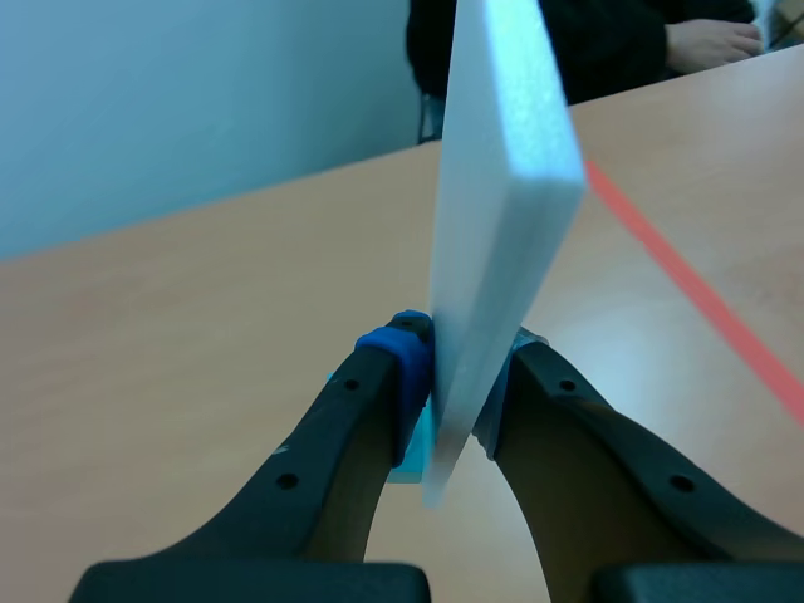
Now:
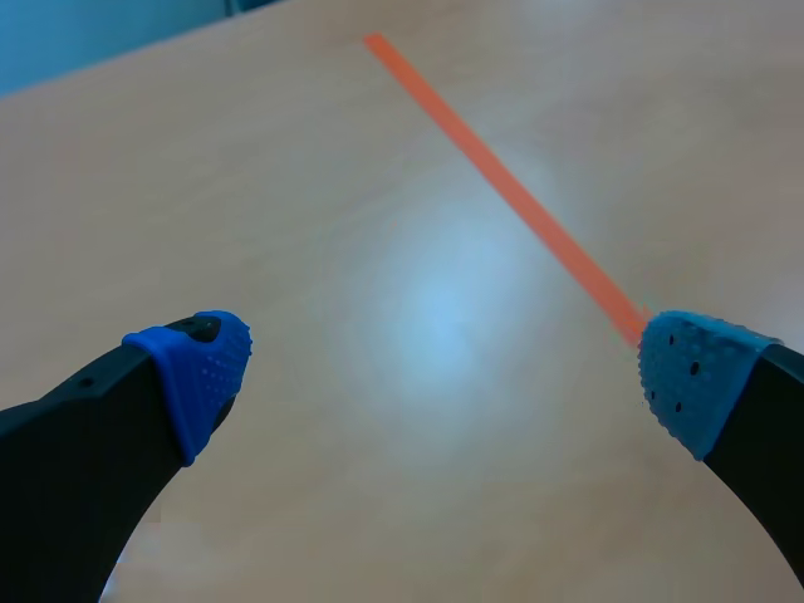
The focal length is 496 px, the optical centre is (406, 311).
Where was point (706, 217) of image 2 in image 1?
out of view
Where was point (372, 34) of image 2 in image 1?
[601, 162]
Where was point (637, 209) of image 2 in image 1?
out of view
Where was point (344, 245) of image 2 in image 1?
hidden
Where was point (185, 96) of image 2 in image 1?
[417, 201]
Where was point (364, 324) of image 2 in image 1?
hidden
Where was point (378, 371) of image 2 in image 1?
hidden
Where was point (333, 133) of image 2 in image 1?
[557, 254]
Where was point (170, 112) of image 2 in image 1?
[402, 214]
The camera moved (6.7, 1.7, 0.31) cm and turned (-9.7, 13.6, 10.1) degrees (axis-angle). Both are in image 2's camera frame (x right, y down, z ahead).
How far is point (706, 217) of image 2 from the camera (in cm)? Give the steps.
Match in image 1: out of view, so can't triangulate
Estimated depth ≈ 34.4 cm
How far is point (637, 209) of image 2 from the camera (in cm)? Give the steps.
Match in image 1: out of view, so can't triangulate
Estimated depth ≈ 34.8 cm
